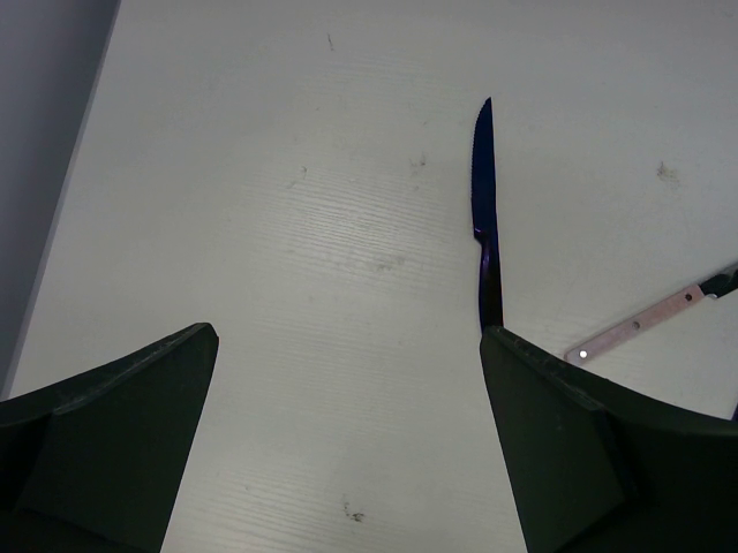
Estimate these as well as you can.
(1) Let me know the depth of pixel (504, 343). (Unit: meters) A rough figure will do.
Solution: 0.13 m
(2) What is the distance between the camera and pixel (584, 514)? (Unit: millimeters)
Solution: 82 mm
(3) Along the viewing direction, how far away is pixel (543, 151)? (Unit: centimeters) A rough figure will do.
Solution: 36 cm
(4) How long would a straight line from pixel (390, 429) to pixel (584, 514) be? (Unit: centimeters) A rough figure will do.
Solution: 26 cm
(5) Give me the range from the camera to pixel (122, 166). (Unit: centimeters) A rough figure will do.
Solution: 37 cm
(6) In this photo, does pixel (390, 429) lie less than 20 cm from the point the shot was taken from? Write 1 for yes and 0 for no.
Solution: 0
